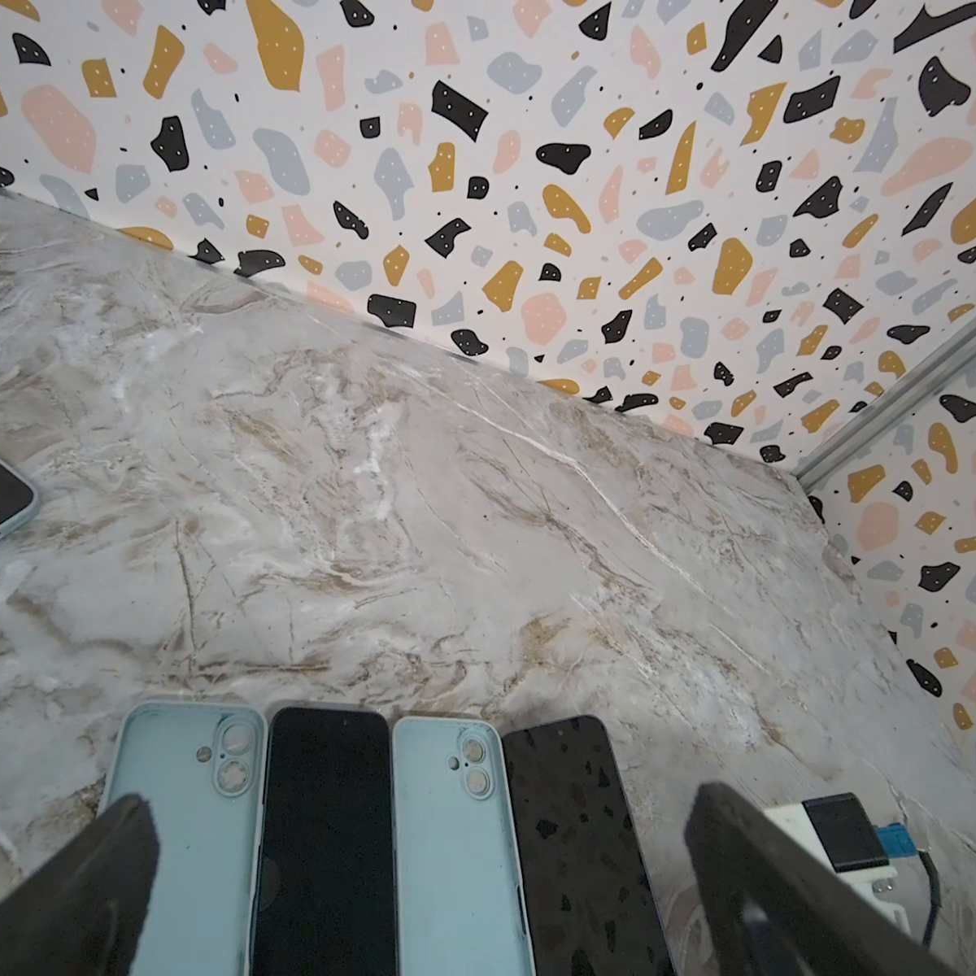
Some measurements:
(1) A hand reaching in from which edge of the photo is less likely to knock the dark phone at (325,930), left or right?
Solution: right
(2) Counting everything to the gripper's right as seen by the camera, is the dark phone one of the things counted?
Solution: no
